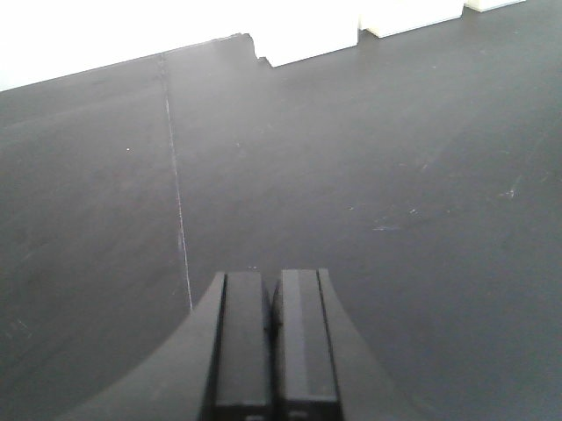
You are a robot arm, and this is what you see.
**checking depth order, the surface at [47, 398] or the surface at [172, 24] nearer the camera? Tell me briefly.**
The surface at [47, 398] is closest.

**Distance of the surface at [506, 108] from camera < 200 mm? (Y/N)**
N

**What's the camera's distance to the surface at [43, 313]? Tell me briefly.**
It's 309 mm away.

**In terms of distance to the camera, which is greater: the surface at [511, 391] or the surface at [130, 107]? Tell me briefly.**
Farther: the surface at [130, 107]

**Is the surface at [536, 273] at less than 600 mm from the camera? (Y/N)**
Y

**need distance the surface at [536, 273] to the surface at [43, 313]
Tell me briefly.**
The distance is about 329 mm.

